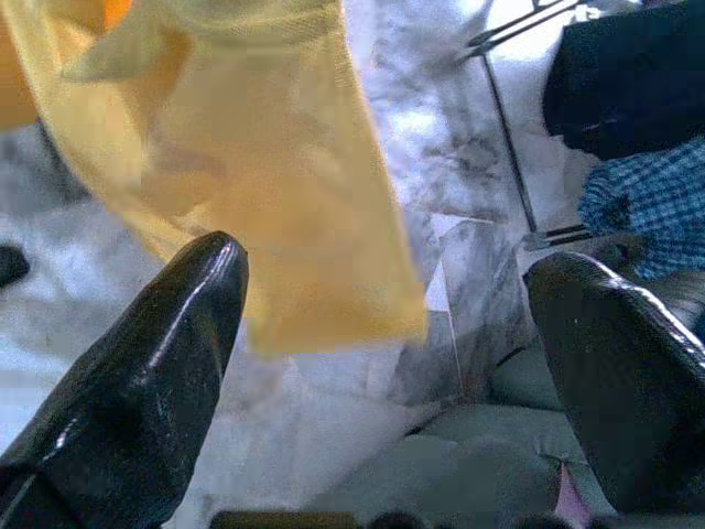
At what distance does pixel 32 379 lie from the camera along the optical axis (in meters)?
0.66

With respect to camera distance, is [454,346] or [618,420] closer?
[618,420]

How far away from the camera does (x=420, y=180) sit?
1086mm

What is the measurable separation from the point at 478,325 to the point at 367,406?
392 mm

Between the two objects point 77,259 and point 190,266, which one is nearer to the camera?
point 190,266

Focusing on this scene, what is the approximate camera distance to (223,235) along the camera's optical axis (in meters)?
0.09

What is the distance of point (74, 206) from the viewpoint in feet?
2.28

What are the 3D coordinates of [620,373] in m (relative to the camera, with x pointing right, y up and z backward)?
(0.042, -0.018, -0.070)

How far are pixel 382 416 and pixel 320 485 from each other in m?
0.20

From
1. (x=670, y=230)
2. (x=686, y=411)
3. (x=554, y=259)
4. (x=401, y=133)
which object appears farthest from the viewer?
(x=401, y=133)

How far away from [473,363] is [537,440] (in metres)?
0.34

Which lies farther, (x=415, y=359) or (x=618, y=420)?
(x=415, y=359)

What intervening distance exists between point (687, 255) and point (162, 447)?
0.86 meters

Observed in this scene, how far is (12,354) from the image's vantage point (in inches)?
25.41

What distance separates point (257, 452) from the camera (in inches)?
33.61

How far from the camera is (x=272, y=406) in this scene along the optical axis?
87.2 cm

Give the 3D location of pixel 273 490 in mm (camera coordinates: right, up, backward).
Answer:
(-160, -452, -868)

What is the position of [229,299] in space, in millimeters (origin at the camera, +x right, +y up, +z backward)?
(-25, -8, -87)

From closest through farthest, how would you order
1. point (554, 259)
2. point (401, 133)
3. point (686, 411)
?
point (686, 411), point (554, 259), point (401, 133)

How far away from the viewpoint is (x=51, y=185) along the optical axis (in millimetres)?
678

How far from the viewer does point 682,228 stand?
68.3 centimetres

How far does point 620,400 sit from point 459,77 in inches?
49.05

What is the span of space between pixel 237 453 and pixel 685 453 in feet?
2.90
